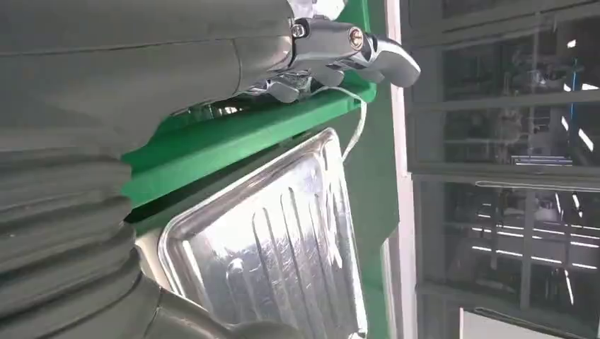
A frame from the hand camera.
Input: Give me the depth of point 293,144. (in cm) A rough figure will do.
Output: 32cm.
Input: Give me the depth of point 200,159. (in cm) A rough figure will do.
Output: 19cm.
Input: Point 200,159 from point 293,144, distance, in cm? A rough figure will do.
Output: 15cm.
